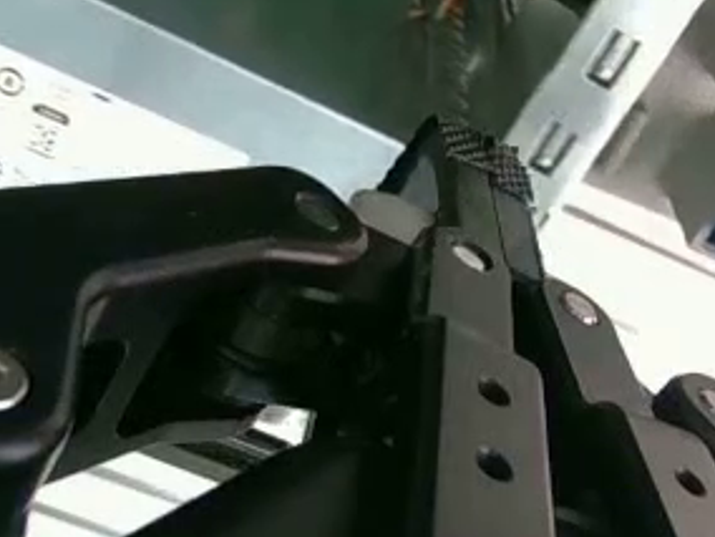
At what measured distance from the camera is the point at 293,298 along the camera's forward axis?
109 millimetres

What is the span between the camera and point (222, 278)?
3.93 inches

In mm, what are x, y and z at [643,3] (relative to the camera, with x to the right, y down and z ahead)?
(52, -48, 180)

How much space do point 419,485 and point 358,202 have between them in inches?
2.35

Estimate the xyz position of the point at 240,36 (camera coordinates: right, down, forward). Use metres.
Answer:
(-0.026, -0.051, 0.220)

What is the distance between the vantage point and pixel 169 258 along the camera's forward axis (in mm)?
95

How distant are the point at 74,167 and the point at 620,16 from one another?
12.3cm

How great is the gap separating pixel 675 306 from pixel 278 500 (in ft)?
1.231

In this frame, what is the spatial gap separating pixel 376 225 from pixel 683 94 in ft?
0.892

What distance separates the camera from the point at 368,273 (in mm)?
115

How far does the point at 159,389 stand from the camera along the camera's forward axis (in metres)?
0.105

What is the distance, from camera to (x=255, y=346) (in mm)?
109

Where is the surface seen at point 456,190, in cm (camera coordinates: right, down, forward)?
(1.4, -1.1, 14.2)

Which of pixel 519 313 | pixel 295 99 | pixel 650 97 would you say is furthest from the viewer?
pixel 650 97

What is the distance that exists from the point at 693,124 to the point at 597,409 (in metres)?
0.294

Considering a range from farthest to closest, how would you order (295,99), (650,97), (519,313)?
(650,97)
(295,99)
(519,313)

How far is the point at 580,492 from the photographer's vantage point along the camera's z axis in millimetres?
101

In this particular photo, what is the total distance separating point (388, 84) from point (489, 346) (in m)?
0.143

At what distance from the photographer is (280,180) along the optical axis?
116 mm

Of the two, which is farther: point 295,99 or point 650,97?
point 650,97

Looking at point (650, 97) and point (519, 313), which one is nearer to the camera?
point (519, 313)

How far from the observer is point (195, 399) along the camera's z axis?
10.6cm
